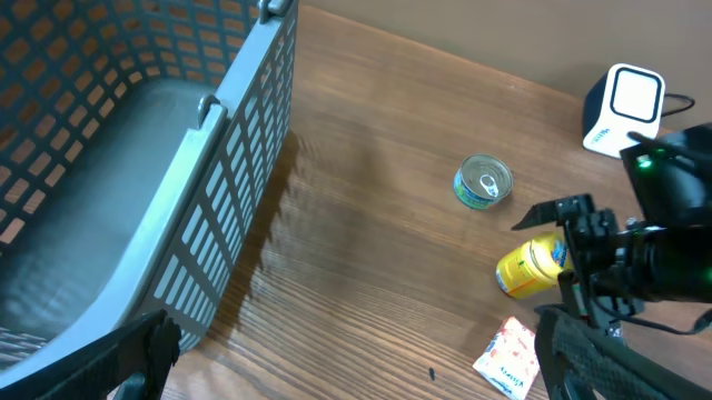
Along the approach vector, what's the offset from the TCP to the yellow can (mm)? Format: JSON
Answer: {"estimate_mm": 250}
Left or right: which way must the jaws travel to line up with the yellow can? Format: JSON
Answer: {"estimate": "right"}
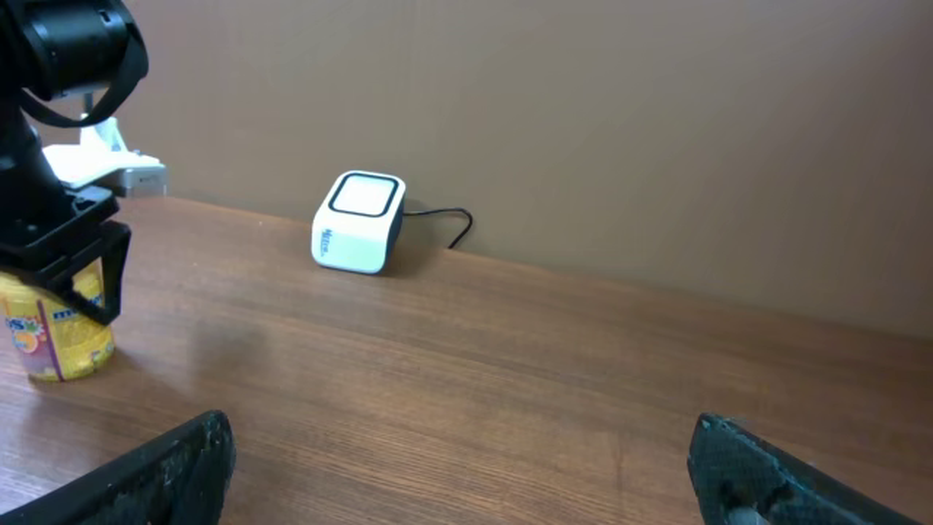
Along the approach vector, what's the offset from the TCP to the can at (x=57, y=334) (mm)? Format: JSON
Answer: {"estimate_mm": 201}
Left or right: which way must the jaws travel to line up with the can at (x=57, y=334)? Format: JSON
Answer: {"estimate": "left"}
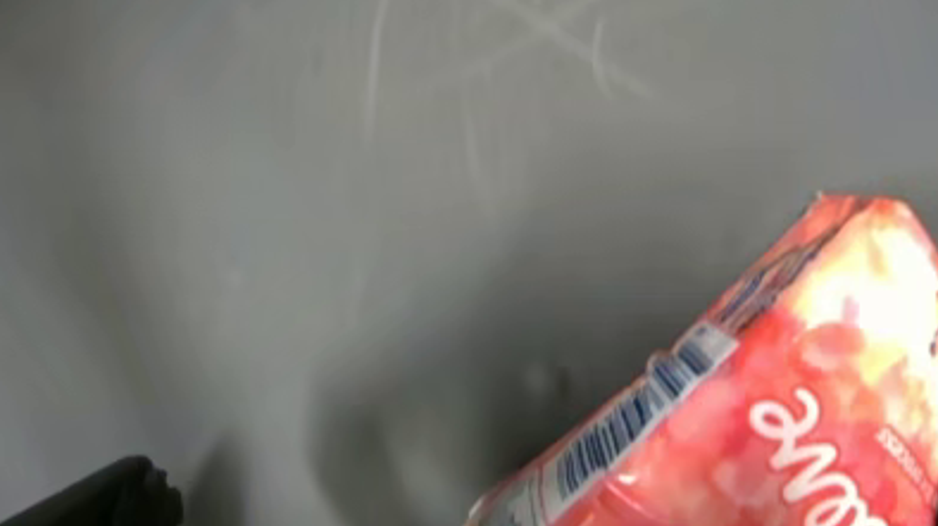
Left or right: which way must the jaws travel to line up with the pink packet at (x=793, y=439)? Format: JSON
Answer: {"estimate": "right"}
